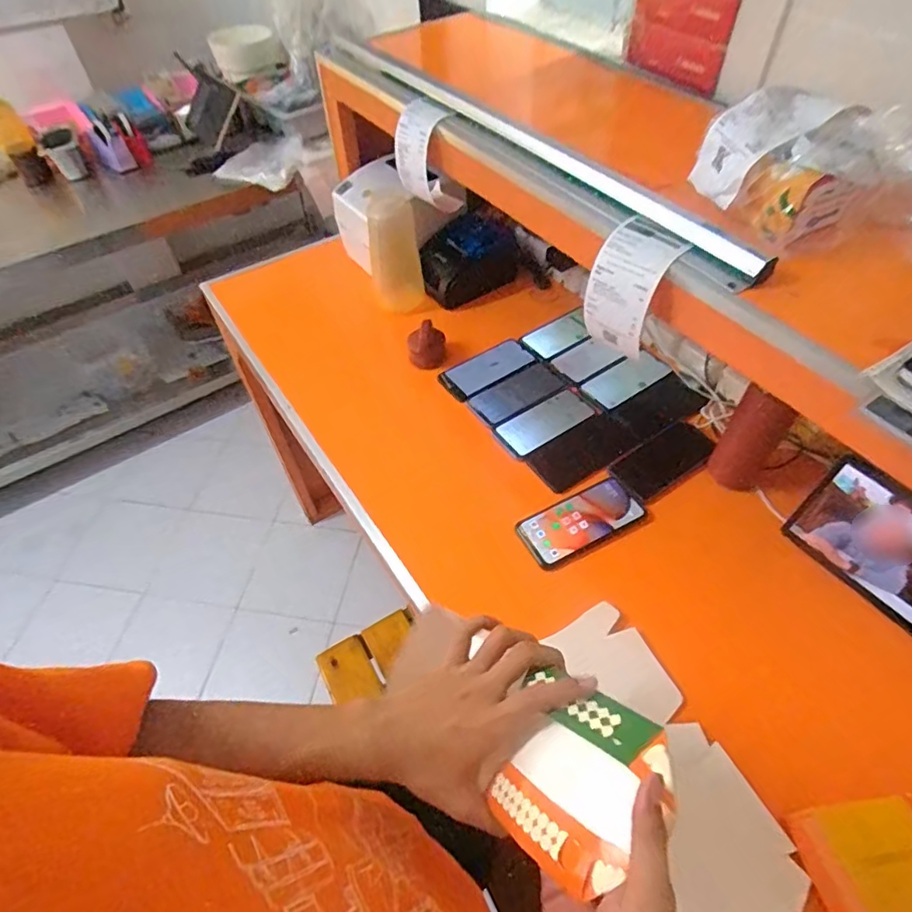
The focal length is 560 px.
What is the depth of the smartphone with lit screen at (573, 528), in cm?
76.6
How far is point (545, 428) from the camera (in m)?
0.874
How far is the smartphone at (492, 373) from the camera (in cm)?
96.5
